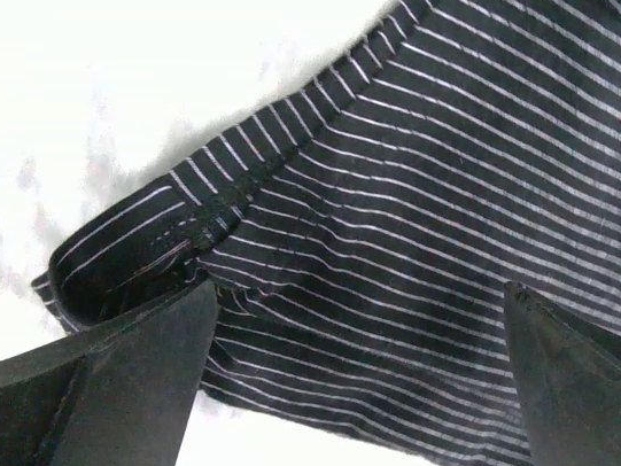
Operator: Depth reading at the striped cloth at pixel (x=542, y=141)?
Robot: about 5.8 inches
Operator: Please check if the fingers are aligned to the striped cloth within 1 inch. (yes/no)
Robot: no
